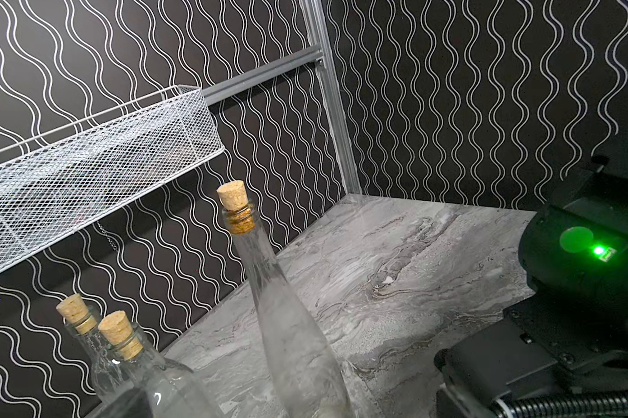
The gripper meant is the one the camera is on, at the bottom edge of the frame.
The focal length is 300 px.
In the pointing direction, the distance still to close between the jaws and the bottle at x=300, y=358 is 15.0 cm.
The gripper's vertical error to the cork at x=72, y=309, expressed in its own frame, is 11.3 cm down.
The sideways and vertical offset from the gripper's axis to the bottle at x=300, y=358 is 0.5 cm to the right and 14.5 cm down.
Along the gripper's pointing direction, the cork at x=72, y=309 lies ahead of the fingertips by 18.0 cm.
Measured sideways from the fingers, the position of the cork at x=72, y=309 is 22.6 cm to the left.
